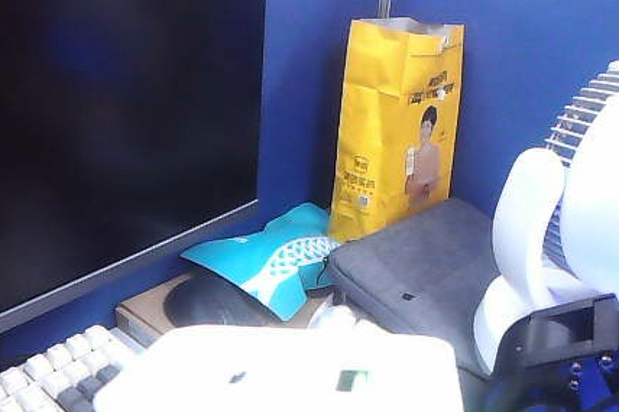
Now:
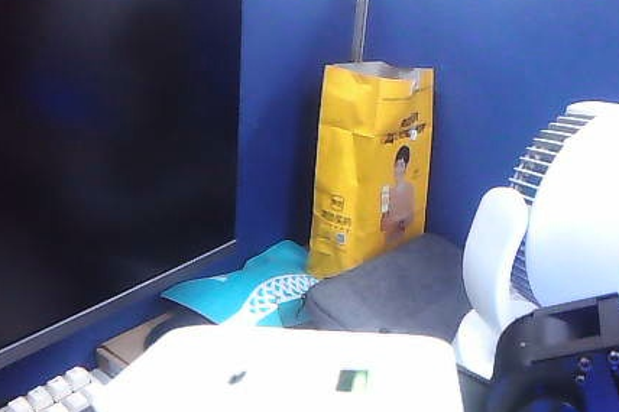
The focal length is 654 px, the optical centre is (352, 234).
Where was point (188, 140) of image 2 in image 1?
[209, 95]
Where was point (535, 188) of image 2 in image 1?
[574, 150]
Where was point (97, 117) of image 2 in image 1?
[115, 67]
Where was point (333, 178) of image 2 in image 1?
[357, 139]
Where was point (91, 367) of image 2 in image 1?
[111, 326]
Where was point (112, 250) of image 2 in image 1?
[131, 207]
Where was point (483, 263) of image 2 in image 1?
[514, 228]
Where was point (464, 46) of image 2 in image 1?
[498, 2]
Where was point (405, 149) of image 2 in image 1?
[432, 110]
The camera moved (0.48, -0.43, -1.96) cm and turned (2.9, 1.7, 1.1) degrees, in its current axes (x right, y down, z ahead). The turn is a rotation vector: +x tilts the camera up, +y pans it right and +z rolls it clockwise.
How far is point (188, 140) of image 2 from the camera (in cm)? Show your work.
In image 1: (209, 95)
Lens distortion: small
Without the rotation = (209, 95) rotated by (-2.9, -1.7, -1.1) degrees = (188, 131)
Parallax in y = 131 − 140 = -9 px, too small to triangulate
Depth by eye ≈ 54.8 cm
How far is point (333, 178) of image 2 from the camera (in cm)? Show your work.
In image 1: (357, 139)
Lens distortion: small
Without the rotation = (357, 139) rotated by (-2.9, -1.7, -1.1) degrees = (336, 173)
Parallax in y = 173 − 178 = -5 px, too small to triangulate
Depth by eye ≈ 82.1 cm
